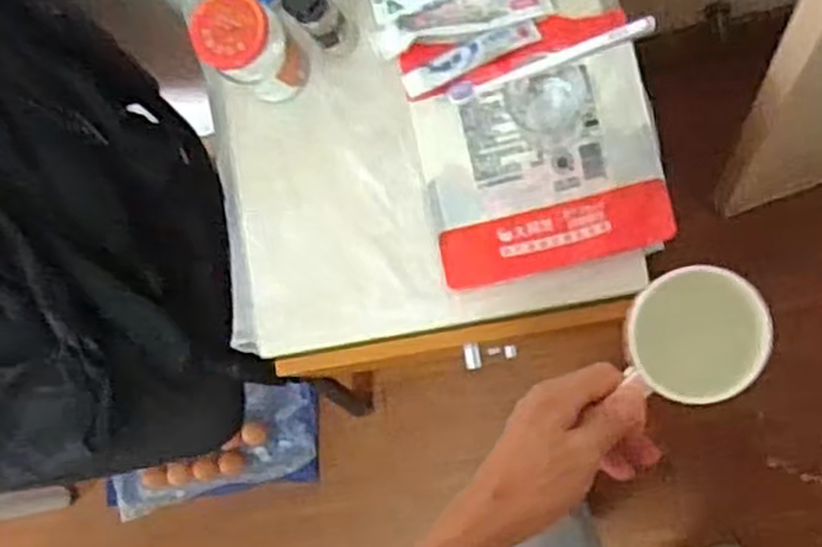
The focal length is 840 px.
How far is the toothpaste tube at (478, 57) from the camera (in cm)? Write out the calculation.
Opposite edges: (404, 90), (536, 22)
Physical span ≈ 14.5 cm
Apparent span = √((536 - 404)² + (90 - 22)²) = 148 px
Depth = focal length × physical span / apparent span = 840 × 14.5 / 148 = 82.3 cm
